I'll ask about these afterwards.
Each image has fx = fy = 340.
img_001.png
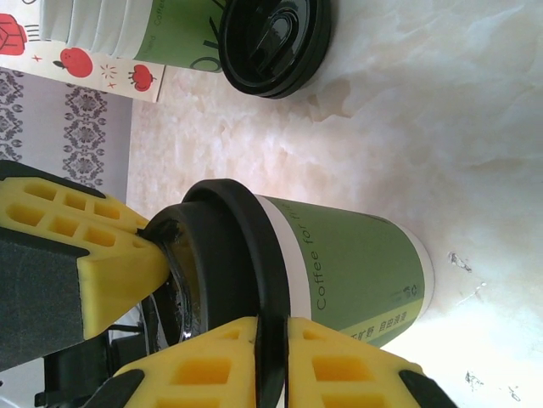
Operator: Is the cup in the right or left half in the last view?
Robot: left
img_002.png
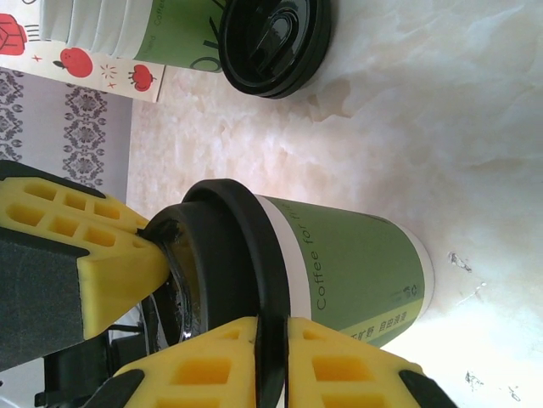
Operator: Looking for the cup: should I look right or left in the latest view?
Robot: left
